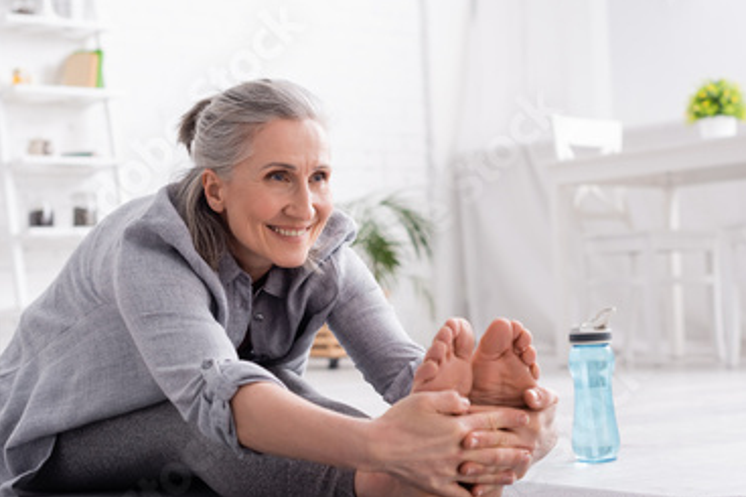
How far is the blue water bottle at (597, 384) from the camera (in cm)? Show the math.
Endpoints: (596, 314), (601, 463)
Actual size ≈ 24.8 cm
Apparent size = √((601 - 596)² + (463 - 314)²) = 149 px
Focal length ≈ 1260 px
Distance = focal length × actual size / apparent size = 1260 × 24.8 / 149 = 209.7 cm
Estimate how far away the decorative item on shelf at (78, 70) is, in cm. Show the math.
Endpoints: (58, 70), (102, 70)
Actual size ≈ 17.3 cm
Apparent size = 102 - 58 = 44 px
Distance = focal length × actual size / apparent size = 1260 × 17.3 / 44 = 495.4 cm
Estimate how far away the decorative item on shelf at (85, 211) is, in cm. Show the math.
Endpoints: (84, 191), (84, 227)
Actual size ≈ 14.3 cm
Apparent size = 227 - 191 = 36 px
Distance = focal length × actual size / apparent size = 1260 × 14.3 / 36 = 500.5 cm
